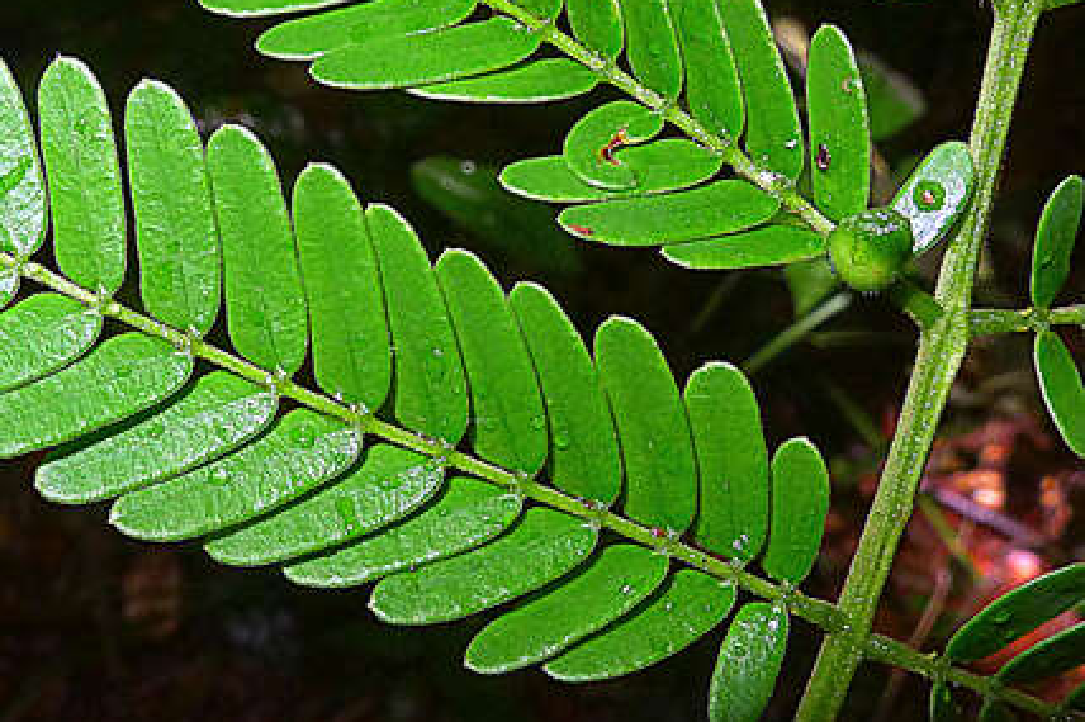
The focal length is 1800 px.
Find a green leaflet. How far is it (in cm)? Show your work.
Position in the image: (171, 209)
Endpoints: (153, 82), (191, 330)
Apparent size = sqrt((191 - 153)**2 + (330 - 82)**2) = 251 px
Physical size ~ 2.1 cm
Depth = focal length * physical size / apparent size = 1800 * 2.1 / 251 = 15.1 cm
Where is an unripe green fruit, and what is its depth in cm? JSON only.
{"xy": [870, 249], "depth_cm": 14.8}
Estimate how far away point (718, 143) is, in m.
0.156
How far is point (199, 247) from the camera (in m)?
0.148
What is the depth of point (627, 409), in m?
0.158
